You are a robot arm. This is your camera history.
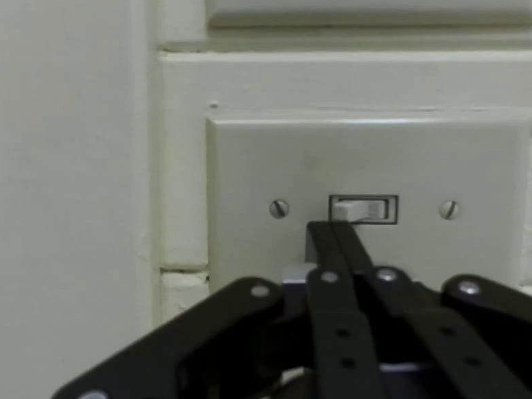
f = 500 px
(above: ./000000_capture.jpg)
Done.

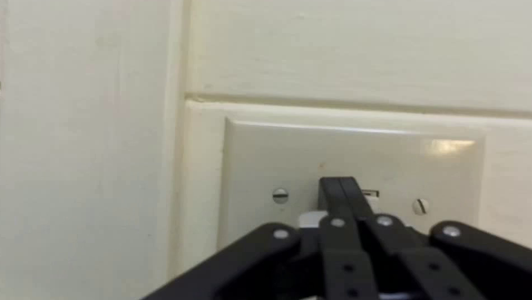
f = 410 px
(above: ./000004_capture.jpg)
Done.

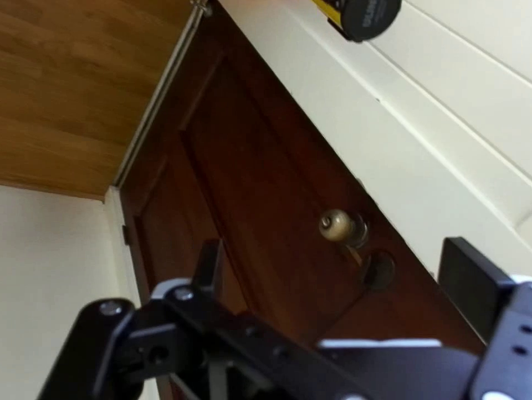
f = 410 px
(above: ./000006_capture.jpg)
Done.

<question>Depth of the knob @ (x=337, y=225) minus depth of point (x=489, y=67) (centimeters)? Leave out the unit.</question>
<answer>18.1</answer>
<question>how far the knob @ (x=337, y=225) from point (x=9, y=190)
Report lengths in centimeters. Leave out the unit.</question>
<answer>132.1</answer>
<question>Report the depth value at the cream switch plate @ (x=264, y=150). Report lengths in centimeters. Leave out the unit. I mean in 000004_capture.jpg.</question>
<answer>17.6</answer>
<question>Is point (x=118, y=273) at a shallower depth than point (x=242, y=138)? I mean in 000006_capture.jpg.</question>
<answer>nope</answer>
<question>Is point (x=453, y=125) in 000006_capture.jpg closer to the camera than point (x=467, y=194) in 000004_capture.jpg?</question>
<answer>nope</answer>
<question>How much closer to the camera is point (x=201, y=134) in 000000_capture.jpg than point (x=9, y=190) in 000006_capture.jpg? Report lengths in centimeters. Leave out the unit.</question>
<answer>130.9</answer>
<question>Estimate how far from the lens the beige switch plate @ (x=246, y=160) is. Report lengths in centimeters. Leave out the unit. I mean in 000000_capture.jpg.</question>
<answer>17.8</answer>
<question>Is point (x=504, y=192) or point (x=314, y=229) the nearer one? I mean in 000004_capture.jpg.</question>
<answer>point (x=314, y=229)</answer>
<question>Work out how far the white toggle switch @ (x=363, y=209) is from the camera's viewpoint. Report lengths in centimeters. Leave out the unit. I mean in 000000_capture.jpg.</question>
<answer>17.7</answer>
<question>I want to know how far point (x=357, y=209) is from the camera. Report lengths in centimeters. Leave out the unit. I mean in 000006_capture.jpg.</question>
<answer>75.9</answer>
